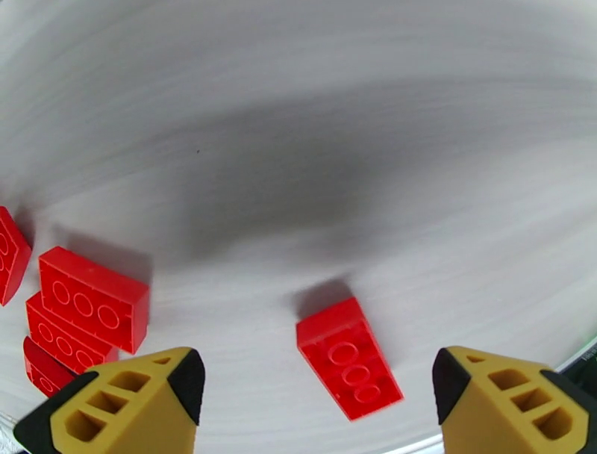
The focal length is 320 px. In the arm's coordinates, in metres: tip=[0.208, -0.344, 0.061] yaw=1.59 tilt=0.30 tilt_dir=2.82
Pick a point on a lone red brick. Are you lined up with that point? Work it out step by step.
Lone red brick: pixel (349, 358)
Where the gripper would land: (300, 303)
Error right in the picture ≈ 0.020 m
Error up in the picture ≈ -0.016 m
Picture right, in the arm's axes = (cos(yaw), sin(yaw)) = (cos(1.59), sin(1.59)) = (-0.019, 1.000)
Picture up, in the arm's axes = (-sin(yaw), cos(yaw)) = (-1.000, -0.019)
Move = error right · picture right + error up · picture up = 0.020 · (-0.019, 1.000) + (-0.016) · (-1.000, -0.019) = (0.016, 0.020) m
New position = tip + move = (0.208, -0.344) + (0.016, 0.020) = (0.224, -0.324) m
Length of the move = √(0.016² + 0.020²) = 0.026 m
Lined up (within 0.02 m)? 0.026 ≥ 0.02, so no
